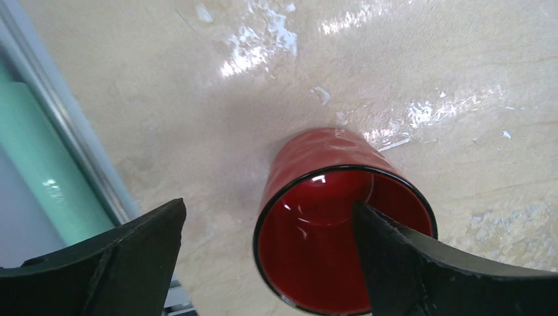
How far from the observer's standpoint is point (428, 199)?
220 millimetres

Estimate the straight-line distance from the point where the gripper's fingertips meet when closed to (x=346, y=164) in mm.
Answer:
50

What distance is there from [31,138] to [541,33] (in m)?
0.354

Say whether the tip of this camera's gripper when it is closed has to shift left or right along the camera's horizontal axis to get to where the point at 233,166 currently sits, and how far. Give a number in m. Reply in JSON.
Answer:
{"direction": "left", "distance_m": 0.029}

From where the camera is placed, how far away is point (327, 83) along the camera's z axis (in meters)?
0.191

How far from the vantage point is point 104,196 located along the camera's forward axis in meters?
0.235

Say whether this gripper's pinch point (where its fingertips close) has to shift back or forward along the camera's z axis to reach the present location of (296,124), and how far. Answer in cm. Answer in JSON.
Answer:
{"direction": "forward", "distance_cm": 5.3}

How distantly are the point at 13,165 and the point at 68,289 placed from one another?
0.671ft

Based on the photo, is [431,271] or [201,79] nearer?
[431,271]

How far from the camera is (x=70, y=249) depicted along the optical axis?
0.085 metres

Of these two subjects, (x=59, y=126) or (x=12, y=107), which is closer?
(x=12, y=107)

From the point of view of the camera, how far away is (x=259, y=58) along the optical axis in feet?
0.611

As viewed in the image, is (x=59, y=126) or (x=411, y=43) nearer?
(x=411, y=43)

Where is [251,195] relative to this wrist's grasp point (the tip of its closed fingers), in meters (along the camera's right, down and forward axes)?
(-0.017, 0.003, 0.073)

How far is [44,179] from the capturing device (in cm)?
20.7

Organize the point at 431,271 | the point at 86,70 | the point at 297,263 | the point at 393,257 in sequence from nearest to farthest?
the point at 431,271 → the point at 393,257 → the point at 297,263 → the point at 86,70

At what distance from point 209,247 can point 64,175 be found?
125 millimetres

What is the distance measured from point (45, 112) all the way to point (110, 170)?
6.5 centimetres

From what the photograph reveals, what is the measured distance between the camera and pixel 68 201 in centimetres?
21.4

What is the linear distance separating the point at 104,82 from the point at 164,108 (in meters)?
0.044

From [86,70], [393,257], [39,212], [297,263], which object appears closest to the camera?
[393,257]

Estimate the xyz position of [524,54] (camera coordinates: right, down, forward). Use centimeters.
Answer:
(15.7, -6.9, 18.2)

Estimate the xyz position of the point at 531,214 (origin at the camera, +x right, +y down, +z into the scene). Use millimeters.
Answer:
(197, 43, 223)

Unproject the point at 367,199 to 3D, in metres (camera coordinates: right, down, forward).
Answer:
(0.063, 0.029, 0.210)

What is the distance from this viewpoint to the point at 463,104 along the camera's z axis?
0.637ft

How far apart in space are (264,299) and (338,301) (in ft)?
0.421

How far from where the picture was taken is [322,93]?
7.62 inches
